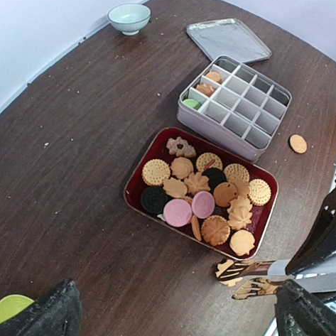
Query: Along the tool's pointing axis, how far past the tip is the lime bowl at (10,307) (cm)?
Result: About 9.8 cm.
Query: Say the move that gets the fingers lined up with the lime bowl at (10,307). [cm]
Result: 26.7 cm left, 22.3 cm down.
